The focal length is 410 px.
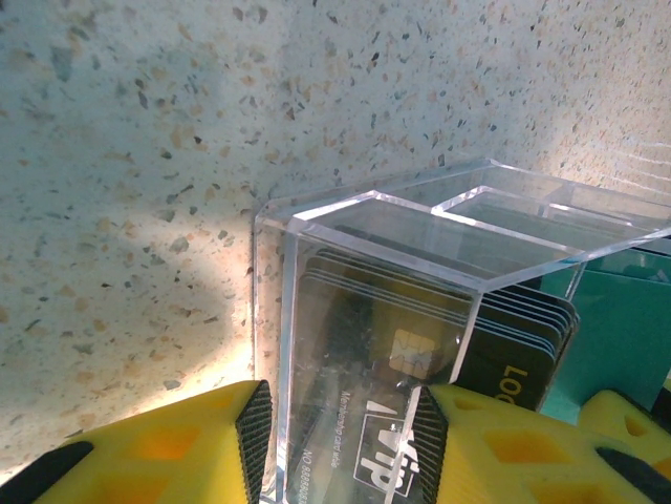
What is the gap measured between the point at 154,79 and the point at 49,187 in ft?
0.077

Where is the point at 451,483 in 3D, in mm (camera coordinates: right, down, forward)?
(19, 37, 65)

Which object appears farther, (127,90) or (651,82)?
(651,82)

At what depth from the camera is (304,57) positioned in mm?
82

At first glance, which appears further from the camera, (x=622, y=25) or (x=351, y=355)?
(x=622, y=25)

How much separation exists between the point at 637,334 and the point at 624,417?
0.021 metres

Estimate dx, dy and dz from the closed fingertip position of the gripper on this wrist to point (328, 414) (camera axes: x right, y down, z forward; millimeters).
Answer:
(-3, 8, 13)

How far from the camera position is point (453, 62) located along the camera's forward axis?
11.2cm

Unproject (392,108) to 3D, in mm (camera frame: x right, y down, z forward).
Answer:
(15, -36, 104)

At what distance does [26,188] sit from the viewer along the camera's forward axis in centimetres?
6.0

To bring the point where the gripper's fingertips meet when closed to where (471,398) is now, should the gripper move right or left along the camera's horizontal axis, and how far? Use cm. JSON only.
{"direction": "right", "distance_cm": 2.5}

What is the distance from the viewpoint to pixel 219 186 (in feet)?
0.266

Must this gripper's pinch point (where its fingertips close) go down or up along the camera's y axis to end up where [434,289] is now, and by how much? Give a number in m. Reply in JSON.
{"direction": "up", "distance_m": 0.027}

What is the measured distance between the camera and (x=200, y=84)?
7.1 centimetres

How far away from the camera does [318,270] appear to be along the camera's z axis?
3.67 inches

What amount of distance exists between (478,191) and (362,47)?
0.194 feet

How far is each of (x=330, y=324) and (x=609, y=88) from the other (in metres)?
0.193

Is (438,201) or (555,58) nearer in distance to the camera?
(438,201)

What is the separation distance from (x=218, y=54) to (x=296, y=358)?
72 mm

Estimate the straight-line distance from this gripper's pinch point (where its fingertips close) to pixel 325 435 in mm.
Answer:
23

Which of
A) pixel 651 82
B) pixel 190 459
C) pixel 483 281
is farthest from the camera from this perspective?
pixel 651 82

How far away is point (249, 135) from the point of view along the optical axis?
81 millimetres

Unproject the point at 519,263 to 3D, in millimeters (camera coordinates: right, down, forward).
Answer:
(40, 2, 87)

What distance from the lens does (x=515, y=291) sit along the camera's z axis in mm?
83

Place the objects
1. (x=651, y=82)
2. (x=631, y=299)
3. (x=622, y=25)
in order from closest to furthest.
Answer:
(x=631, y=299) < (x=622, y=25) < (x=651, y=82)

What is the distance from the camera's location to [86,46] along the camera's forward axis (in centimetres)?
5.8
